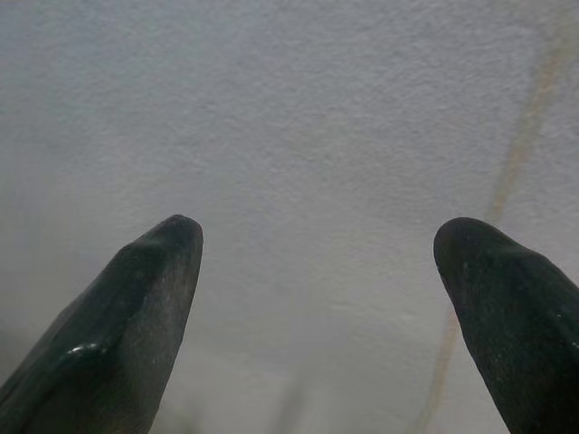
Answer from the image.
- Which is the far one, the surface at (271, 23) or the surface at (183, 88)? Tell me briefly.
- the surface at (183, 88)
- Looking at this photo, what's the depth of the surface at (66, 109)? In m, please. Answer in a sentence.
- It's roughly 0.223 meters from the lens.
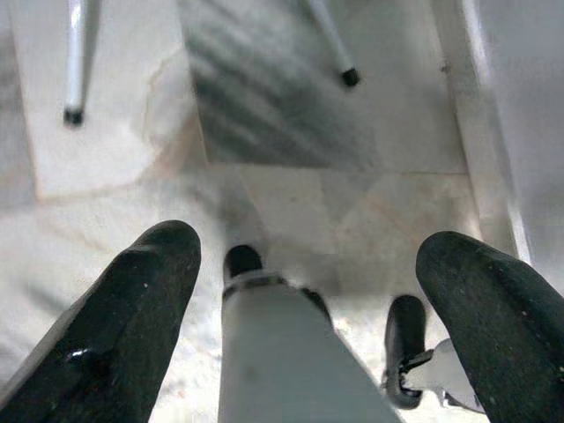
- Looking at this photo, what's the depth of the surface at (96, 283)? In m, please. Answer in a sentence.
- It's roughly 0.067 meters from the lens.
